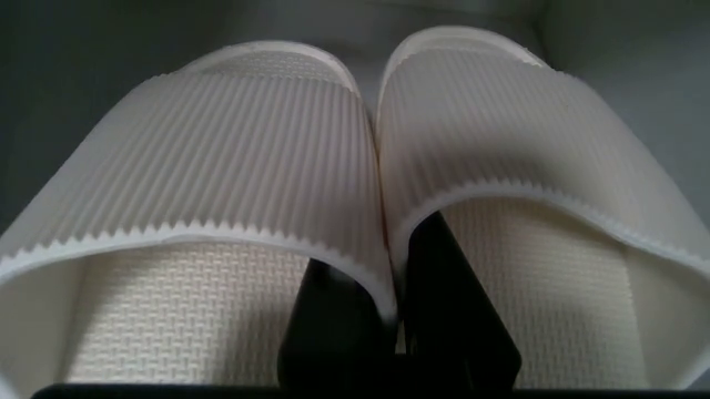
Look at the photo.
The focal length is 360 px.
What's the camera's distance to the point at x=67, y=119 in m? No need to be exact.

0.20 meters.

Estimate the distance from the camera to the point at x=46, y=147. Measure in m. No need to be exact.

0.19 meters.

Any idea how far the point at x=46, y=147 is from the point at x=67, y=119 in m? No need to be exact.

0.02 meters.

